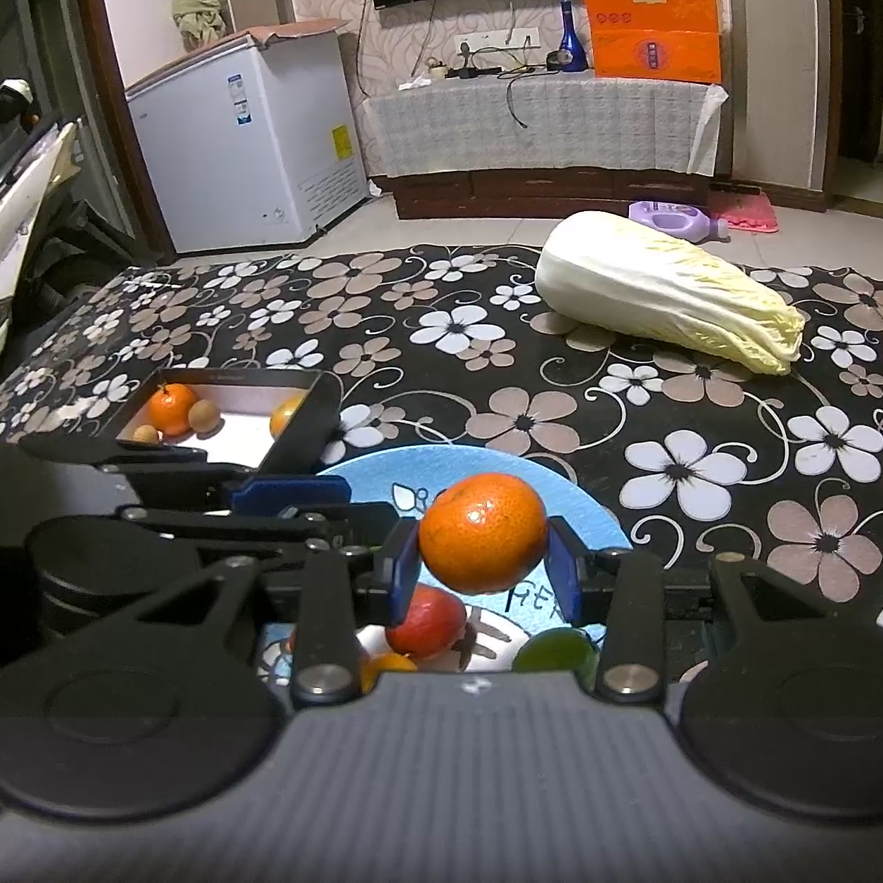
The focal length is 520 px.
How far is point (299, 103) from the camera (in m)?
1.682
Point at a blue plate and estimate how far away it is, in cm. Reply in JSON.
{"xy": [406, 478], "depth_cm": 27.8}
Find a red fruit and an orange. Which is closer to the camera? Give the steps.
Red fruit: at (433, 624), depth ≈ 19.9 cm
Orange: at (484, 532), depth ≈ 12.4 cm
Depths: 12.4 < 19.9
Closer to the camera: orange
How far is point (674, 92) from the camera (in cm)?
131.8
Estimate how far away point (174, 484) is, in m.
0.178
